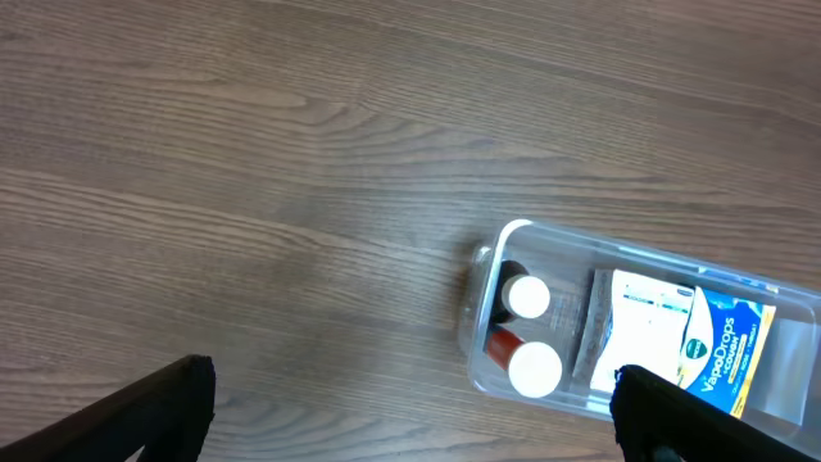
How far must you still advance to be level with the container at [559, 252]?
29.3 centimetres
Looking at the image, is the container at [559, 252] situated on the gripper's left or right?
right
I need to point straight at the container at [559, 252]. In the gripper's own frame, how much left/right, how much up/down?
right: 14.6 centimetres / down: 12.8 centimetres
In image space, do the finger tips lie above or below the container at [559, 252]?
below
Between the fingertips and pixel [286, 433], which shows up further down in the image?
pixel [286, 433]
